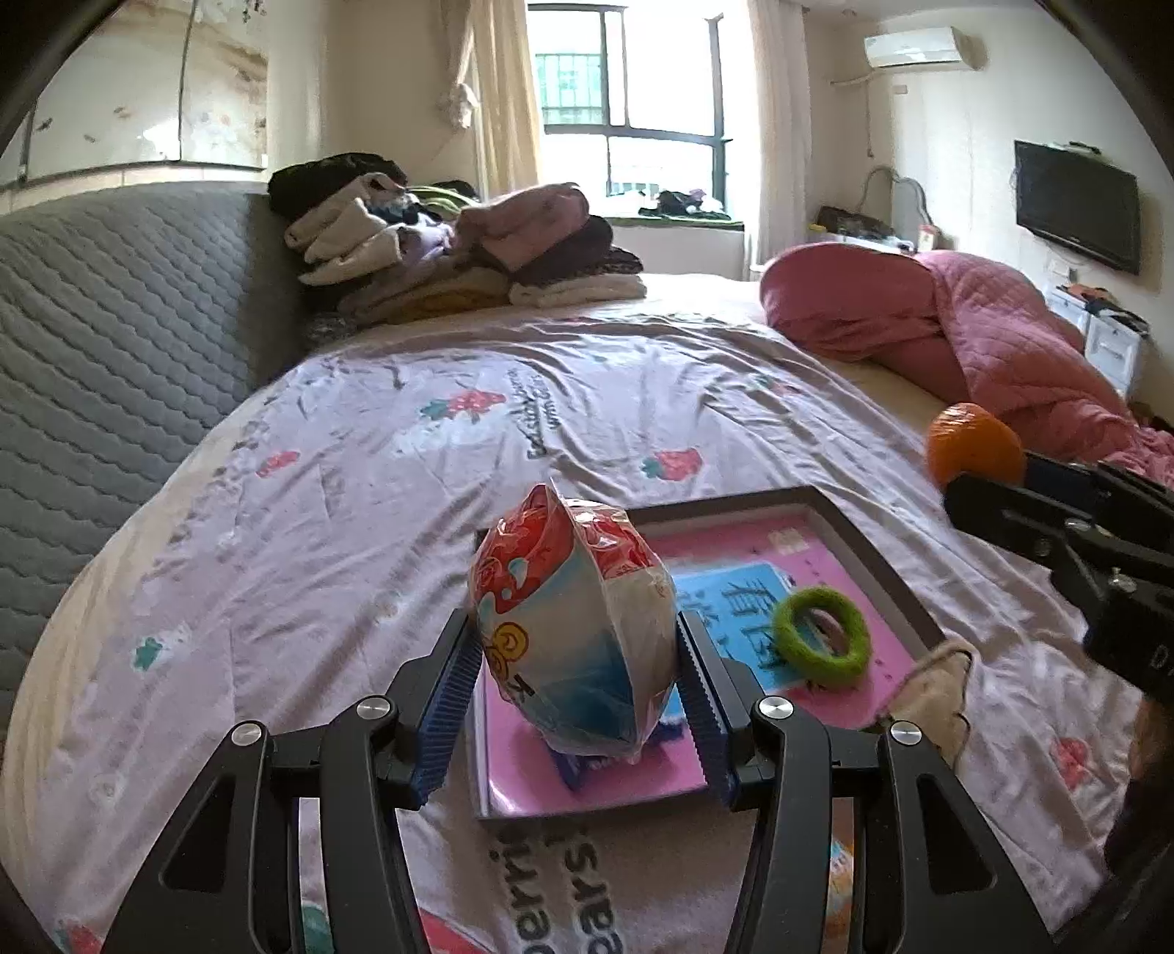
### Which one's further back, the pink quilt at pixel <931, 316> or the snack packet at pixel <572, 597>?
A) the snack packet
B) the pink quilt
B

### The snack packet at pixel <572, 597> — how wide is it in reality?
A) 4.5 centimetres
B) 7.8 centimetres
A

